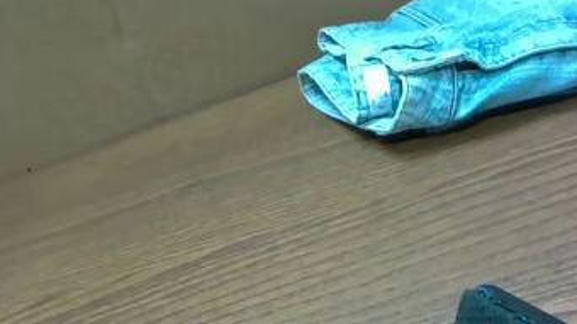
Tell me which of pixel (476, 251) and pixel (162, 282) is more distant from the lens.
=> pixel (162, 282)
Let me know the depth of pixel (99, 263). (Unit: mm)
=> 444
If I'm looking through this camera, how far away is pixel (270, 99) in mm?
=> 600
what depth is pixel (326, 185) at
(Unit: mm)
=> 443
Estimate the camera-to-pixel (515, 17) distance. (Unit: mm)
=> 456
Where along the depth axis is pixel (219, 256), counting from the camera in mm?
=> 407
